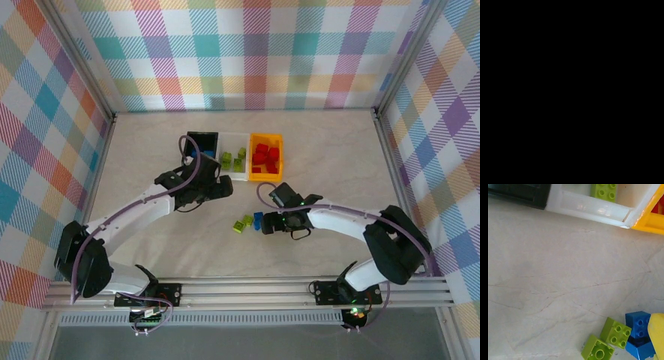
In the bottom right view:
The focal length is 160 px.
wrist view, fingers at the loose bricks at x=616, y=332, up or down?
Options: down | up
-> down
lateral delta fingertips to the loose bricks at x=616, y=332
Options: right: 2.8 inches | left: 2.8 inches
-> right: 2.8 inches
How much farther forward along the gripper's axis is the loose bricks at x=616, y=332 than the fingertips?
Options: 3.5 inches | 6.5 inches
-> 3.5 inches
